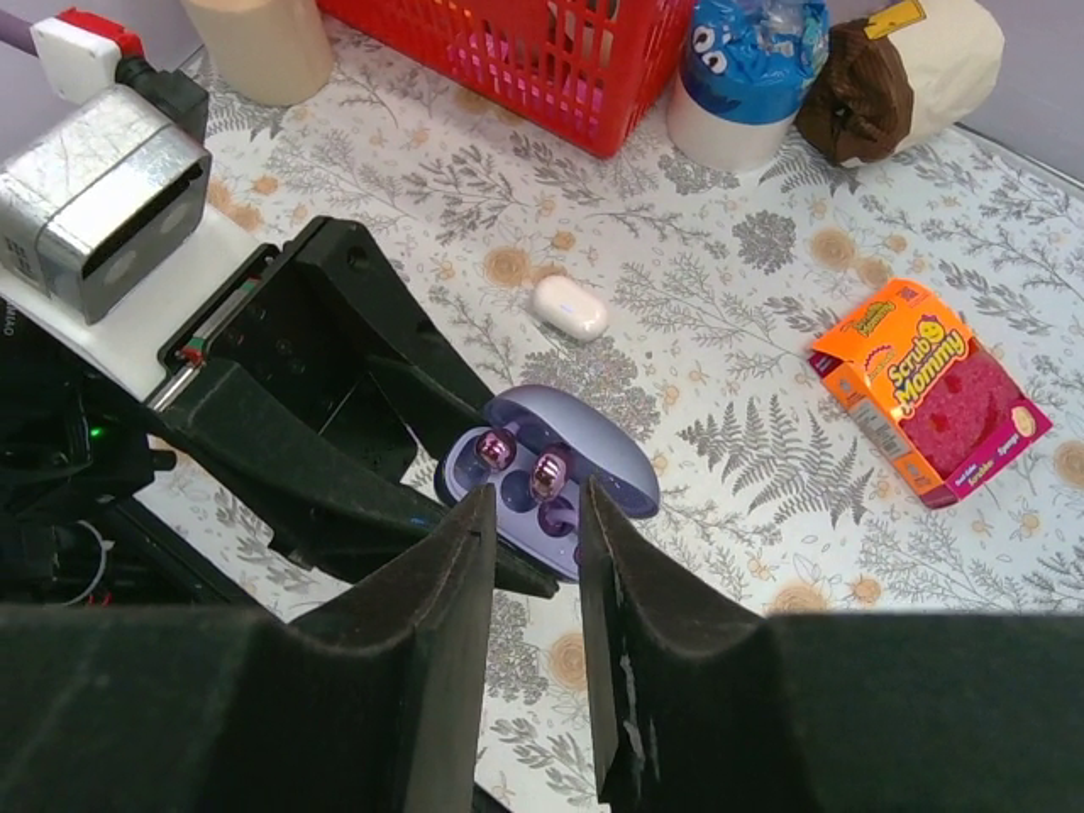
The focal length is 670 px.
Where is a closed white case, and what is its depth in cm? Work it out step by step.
Pixel: (571, 307)
Edge pixels: (534, 286), (605, 328)
Apparent size = sqrt((605 - 534)**2 + (328 - 286)**2) = 82 px
Physical size ~ 6.9 cm
Depth = focal length * physical size / apparent size = 670 * 6.9 / 82 = 56.4 cm
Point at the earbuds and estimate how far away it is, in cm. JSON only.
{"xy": [495, 447], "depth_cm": 20.2}
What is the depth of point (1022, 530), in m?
0.518
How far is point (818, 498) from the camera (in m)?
0.525
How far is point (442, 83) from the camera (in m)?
0.633
